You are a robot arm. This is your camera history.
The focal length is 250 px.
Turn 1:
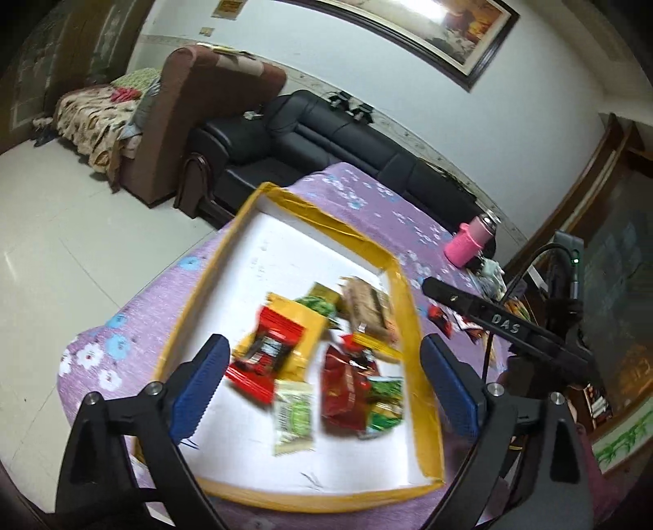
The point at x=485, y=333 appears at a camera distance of 442 millimetres.
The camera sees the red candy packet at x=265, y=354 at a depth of 155 millimetres.
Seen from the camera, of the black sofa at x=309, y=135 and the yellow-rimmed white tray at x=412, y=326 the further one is the black sofa.
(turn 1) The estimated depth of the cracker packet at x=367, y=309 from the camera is 264 millimetres.
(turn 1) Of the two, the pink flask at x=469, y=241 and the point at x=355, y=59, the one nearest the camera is the pink flask at x=469, y=241.
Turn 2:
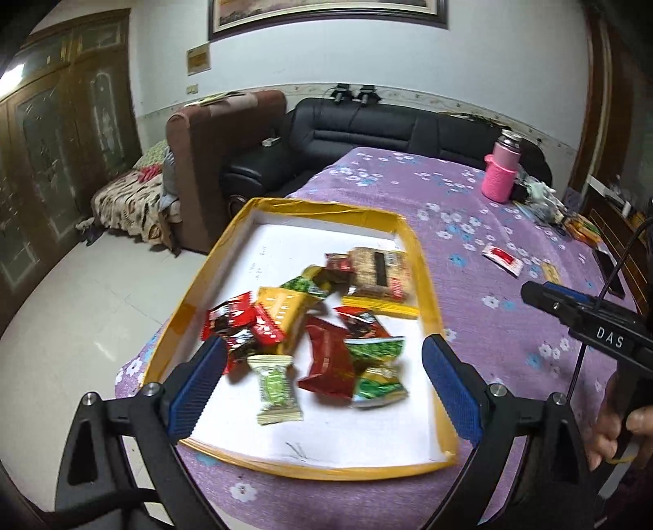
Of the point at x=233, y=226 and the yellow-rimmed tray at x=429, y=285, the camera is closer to the yellow-rimmed tray at x=429, y=285.
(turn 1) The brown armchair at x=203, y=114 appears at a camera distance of 993 millimetres.
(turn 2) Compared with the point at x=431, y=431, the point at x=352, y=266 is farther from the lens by 112 millimetres.
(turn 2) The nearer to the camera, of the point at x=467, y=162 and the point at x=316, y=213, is the point at x=316, y=213.
